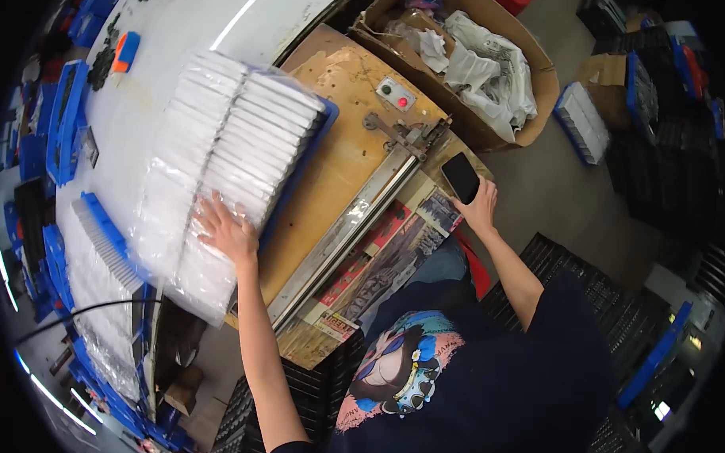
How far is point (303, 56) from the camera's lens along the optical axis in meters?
0.465

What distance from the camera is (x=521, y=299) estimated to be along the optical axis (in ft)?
1.174

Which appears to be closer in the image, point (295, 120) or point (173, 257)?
point (295, 120)

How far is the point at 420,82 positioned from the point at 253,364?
2.295 ft

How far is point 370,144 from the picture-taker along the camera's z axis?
54.3 cm

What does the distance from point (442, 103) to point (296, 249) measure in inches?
21.19

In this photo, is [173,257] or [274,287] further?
[274,287]

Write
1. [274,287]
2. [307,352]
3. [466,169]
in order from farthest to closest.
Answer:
[307,352], [274,287], [466,169]

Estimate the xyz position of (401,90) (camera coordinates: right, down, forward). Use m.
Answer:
(0.088, -0.313, 0.497)

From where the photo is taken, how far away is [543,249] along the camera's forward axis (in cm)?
134.7

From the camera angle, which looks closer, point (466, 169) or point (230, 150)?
point (230, 150)

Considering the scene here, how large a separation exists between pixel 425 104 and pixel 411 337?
0.491 metres

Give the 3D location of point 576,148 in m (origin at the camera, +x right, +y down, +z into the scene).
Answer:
(1.671, -0.592, 1.278)

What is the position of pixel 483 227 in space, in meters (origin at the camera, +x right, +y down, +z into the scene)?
(0.282, 0.003, 0.520)

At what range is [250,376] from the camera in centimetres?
31.1

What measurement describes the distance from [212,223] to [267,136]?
0.683 feet

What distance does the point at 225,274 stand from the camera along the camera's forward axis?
0.462 meters

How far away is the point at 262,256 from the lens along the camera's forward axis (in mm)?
623

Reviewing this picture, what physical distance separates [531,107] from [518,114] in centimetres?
6.2

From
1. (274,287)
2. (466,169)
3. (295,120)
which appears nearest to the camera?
(295,120)

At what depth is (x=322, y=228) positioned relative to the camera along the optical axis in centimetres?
59.6

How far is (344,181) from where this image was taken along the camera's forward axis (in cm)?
56.4

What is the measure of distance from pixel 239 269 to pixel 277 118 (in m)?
0.290
